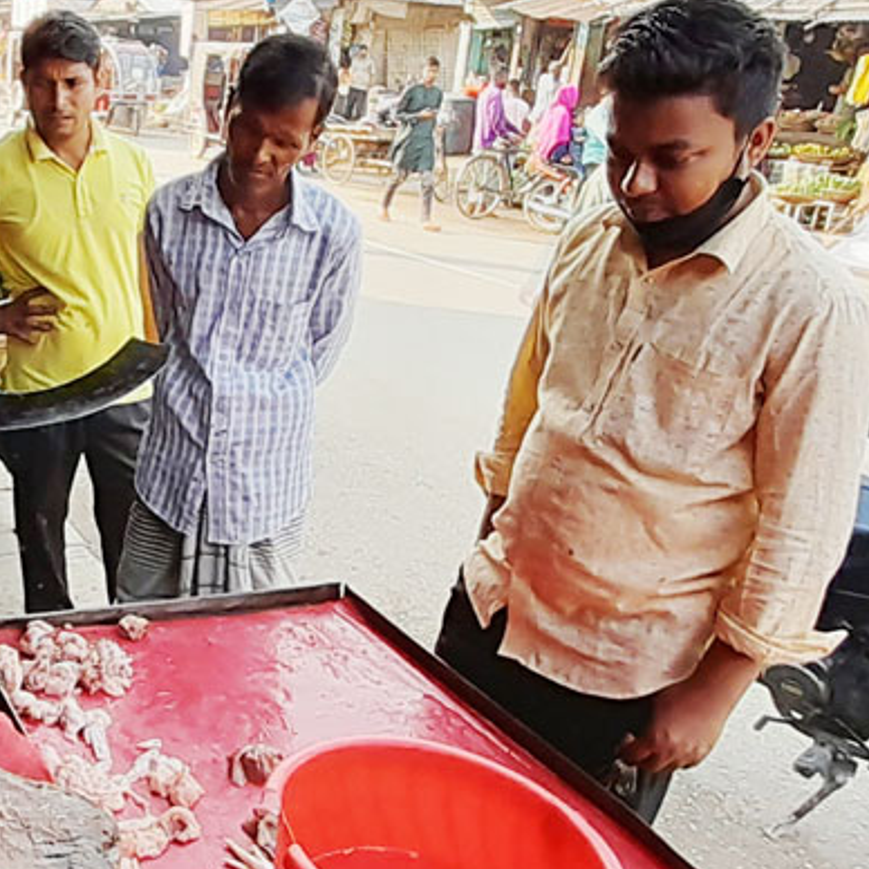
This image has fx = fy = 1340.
Q: What is the Euclidean distance between the spot at 576,603 and the cleaver knife at pixel 61,397?
A: approx. 0.70 metres
Q: Camera distance of the cleaver knife at pixel 61,397?
A: approx. 1.69 metres
Q: From this vantage point, how far off is the black trousers at pixel 554,706?
A: approx. 1.61 metres
